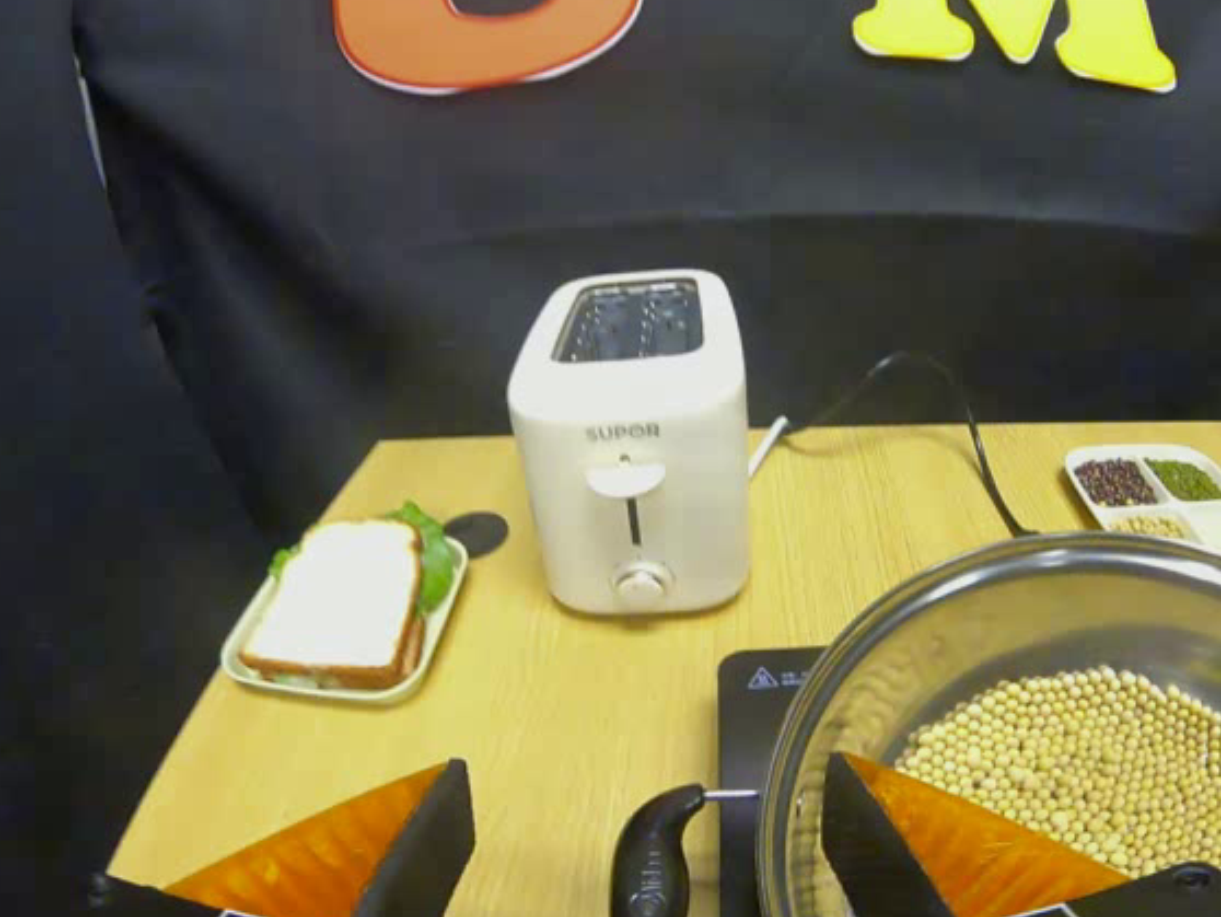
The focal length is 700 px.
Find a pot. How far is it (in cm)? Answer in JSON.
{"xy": [1068, 600], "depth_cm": 25.0}
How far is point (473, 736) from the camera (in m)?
0.338
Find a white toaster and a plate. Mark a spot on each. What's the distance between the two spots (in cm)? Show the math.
White toaster: at (631, 355), depth: about 37.1 cm
Plate: at (233, 666), depth: about 34.5 cm
Difference in the image plane: about 30.9 cm
Depth difference = 37.1 - 34.5 = 2.6 cm
Straight-line distance = sqrt(difference in the image plane^2 + depth difference^2) = sqrt(30.9^2 + 2.6^2) = 31.0 cm
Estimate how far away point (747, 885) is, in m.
0.226
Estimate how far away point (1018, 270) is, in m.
0.594
